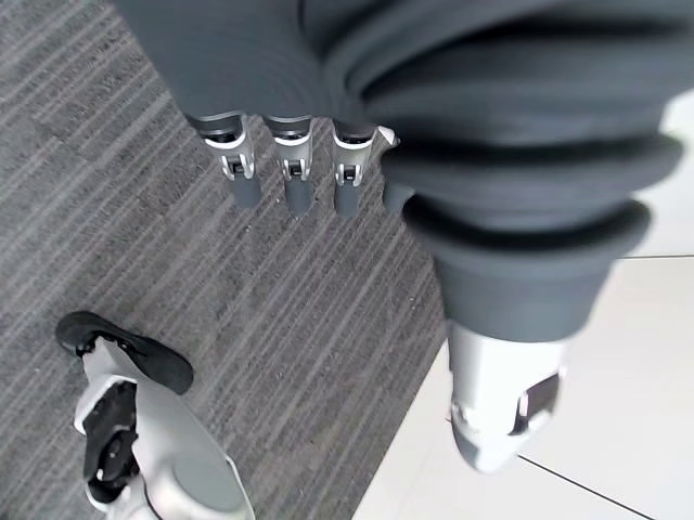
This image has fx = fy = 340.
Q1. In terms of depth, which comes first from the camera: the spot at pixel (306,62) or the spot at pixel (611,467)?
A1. The spot at pixel (306,62)

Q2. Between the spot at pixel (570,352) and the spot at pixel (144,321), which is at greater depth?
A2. The spot at pixel (570,352)

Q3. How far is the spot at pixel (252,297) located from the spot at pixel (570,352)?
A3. ~548 mm

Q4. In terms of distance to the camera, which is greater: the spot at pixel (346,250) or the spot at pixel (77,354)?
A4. The spot at pixel (346,250)

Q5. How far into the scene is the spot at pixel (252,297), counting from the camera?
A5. ~557 mm

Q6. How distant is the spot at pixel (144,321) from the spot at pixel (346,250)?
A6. ~348 mm

